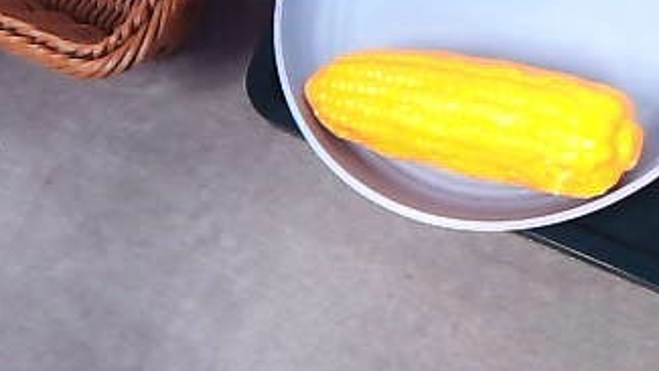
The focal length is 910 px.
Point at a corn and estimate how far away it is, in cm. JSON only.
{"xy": [542, 130], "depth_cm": 32.2}
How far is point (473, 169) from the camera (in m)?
0.345
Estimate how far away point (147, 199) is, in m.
0.422
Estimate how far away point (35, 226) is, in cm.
43.5
